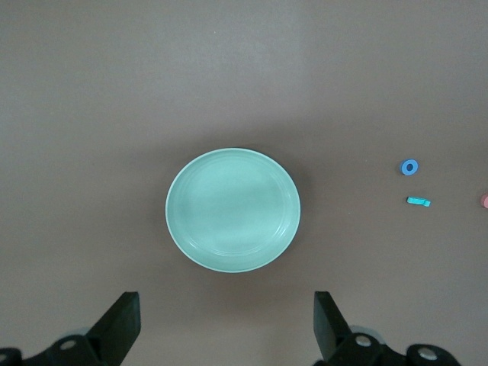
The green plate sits 45 cm from the camera.
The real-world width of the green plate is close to 20 cm.
